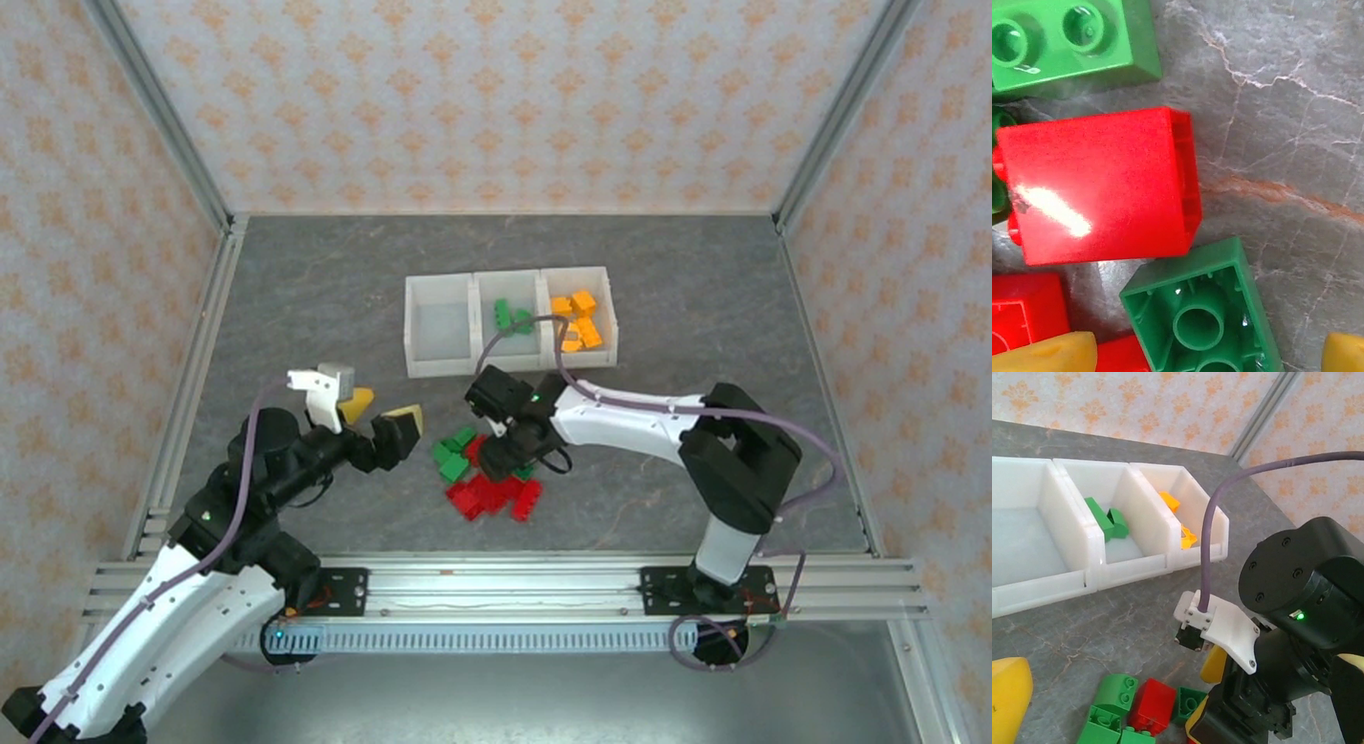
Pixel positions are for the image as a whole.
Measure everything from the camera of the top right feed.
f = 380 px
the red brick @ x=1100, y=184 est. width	3.1 cm.
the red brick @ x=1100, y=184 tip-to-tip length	4.5 cm.
